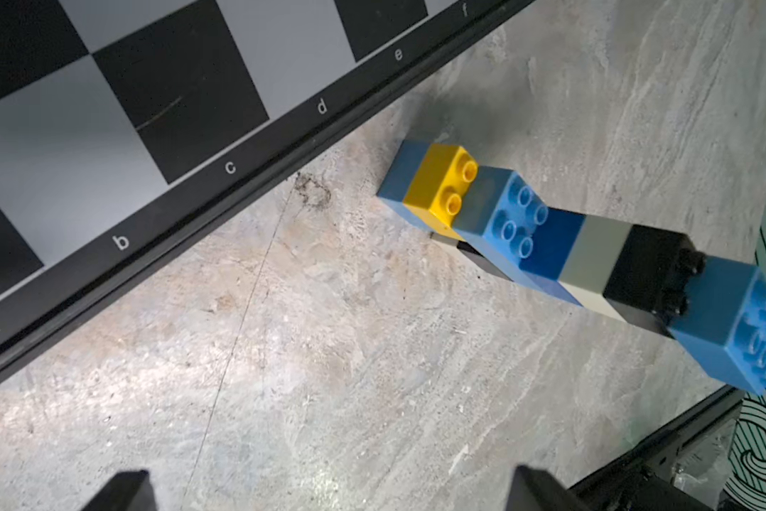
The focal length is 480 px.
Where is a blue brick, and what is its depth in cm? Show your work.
Position in the image: (737, 330)
Edges: (715, 378), (761, 271)
Size in the image = √((761 − 715)² + (378 − 271)²) = 116 px
Real size ≈ 4.9 cm
Depth = focal length × real size / size in the image = 480 × 4.9 / 116 = 20.3 cm
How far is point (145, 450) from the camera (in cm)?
20.2
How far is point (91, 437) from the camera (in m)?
0.189
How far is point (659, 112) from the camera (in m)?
0.381
